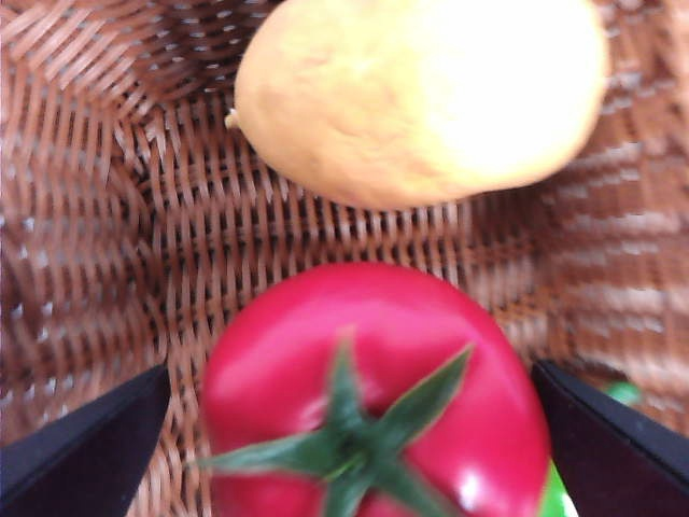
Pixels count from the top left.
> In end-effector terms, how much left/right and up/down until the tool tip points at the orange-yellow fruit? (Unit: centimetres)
Right 1.5 cm; up 6.8 cm.
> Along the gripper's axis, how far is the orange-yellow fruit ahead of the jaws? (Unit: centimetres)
Approx. 0.6 cm.
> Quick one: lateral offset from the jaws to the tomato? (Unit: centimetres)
Right 0.3 cm.
